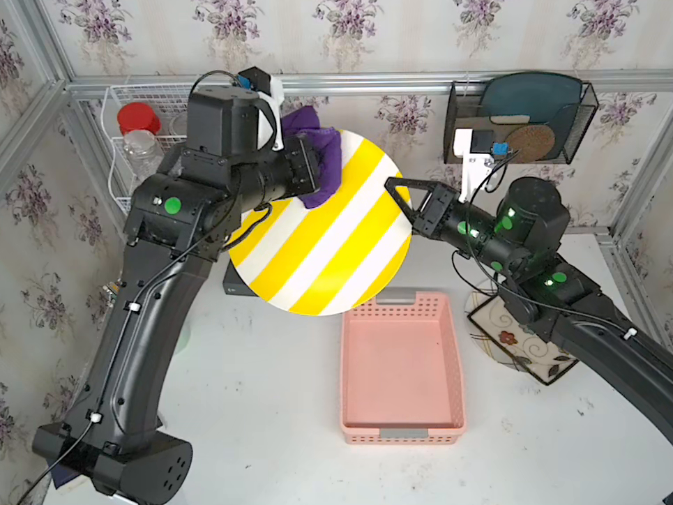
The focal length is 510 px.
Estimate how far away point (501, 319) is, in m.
1.054
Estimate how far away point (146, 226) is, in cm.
44.5
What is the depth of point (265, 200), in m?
0.550
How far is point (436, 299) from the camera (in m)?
1.008
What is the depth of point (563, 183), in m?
1.183
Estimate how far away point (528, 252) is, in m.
0.557
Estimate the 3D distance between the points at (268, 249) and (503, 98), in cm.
54.5
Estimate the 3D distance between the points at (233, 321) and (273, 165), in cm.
57.8
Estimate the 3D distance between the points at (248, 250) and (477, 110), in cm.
53.9
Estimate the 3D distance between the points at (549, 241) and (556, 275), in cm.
5.3
